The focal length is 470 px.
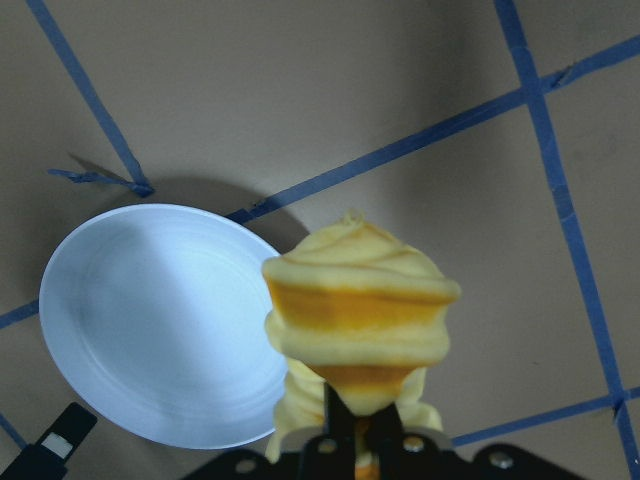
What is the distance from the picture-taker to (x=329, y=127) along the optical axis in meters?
0.288

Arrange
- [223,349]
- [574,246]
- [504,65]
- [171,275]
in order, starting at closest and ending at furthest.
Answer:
[504,65]
[574,246]
[171,275]
[223,349]

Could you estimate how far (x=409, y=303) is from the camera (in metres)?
0.128

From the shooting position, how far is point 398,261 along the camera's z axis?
131 mm

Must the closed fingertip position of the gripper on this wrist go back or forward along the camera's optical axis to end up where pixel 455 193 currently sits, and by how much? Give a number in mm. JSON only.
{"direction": "forward", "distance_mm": 137}

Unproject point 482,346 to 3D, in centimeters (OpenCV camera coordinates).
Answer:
(11.7, 7.8, 34.0)

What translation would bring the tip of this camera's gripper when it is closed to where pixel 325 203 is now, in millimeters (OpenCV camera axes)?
(-10, -82, 147)

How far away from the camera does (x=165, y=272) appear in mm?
336

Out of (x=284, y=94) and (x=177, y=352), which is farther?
(x=177, y=352)

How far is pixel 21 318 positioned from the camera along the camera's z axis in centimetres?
36.6

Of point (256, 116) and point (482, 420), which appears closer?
point (256, 116)

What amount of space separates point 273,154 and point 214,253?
82mm

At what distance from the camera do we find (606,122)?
27.4 centimetres

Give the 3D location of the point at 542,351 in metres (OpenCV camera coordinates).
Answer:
(0.160, 0.081, 0.338)

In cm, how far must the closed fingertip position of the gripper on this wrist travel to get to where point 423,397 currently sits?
22.3

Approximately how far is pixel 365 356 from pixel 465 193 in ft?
0.648

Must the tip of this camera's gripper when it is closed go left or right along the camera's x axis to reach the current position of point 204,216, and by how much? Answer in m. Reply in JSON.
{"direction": "left", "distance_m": 0.086}

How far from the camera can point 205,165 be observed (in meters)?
0.304

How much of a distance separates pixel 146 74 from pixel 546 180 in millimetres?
256

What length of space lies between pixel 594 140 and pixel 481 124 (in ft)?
0.224

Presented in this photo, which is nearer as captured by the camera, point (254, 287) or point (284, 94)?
point (284, 94)

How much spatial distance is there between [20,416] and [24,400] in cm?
2.1

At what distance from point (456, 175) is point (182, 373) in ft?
0.839

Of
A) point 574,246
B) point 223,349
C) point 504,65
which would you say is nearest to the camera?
point 504,65

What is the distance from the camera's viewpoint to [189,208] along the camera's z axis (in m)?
0.294

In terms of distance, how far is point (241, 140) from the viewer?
29.6cm

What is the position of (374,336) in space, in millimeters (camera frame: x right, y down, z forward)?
(14, 27, 128)
